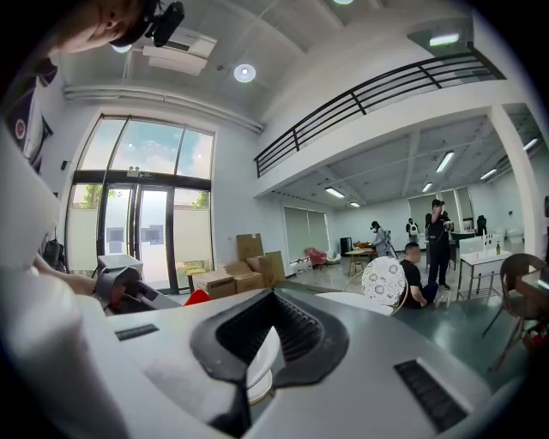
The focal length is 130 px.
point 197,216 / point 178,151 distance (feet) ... 5.8
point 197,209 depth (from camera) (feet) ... 9.2
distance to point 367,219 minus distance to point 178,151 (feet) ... 9.1
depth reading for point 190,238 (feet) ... 8.5
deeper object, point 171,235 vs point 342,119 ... point 171,235
